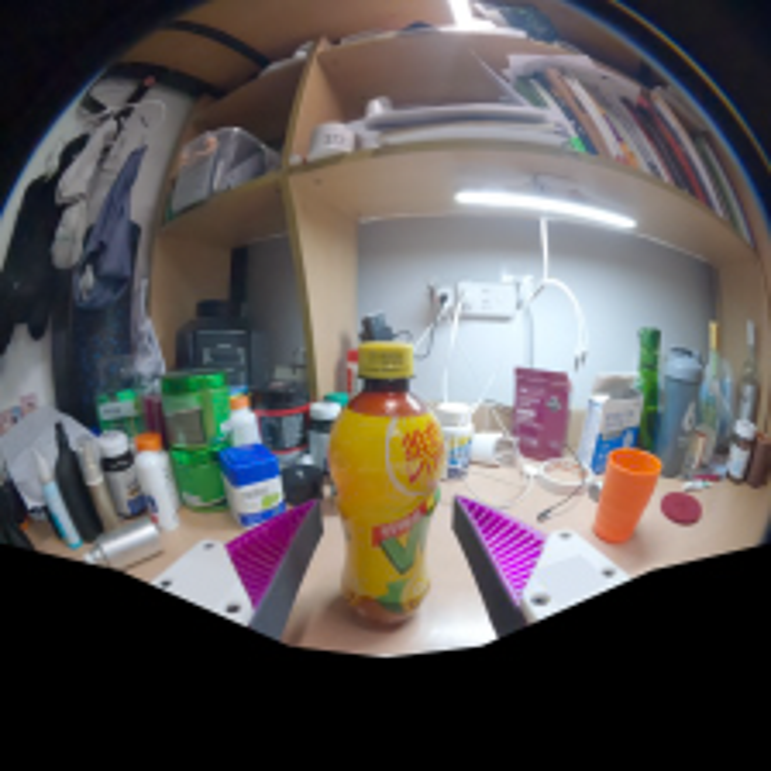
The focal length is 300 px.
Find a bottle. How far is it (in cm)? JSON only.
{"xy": [387, 452], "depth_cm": 14.0}
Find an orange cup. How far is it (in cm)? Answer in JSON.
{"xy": [631, 476], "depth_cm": 21.2}
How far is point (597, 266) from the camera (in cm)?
55.7
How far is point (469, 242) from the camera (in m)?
0.64
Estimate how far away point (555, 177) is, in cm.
28.8
